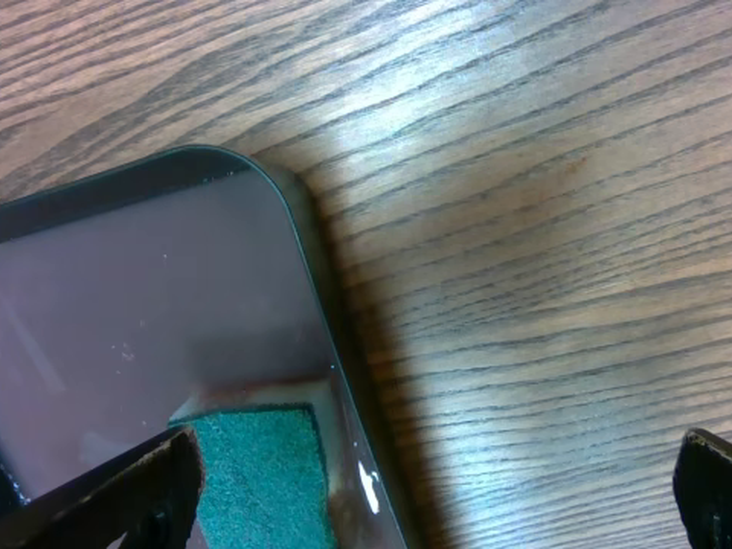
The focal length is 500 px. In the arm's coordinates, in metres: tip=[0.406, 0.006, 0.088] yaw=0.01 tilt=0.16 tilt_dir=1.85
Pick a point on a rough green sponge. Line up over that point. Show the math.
Rough green sponge: pixel (263, 510)
Spot straight below the gripper: (448, 297)
Gap right in the image ≈ -0.064 m
Gap up in the image ≈ -0.069 m
Image right, in the arm's axes = (cos(yaw), sin(yaw)) = (cos(0.01), sin(0.01)) = (1.000, 0.010)
Image up, in the arm's axes = (-sin(yaw), cos(yaw)) = (-0.010, 1.000)
Move = gap right × image right + gap up × image up = -0.064 × (1.000, 0.010) + (-0.069) × (-0.010, 1.000) = (-0.063, -0.070) m
Target = tip + move = (0.406, 0.006) + (-0.063, -0.070) = (0.343, -0.064) m
Distance to move = √((-0.063)² + (-0.070)²) = 0.094 m
Lined up to begin with (within 0.02 m)? 0.094 ≥ 0.02, so no
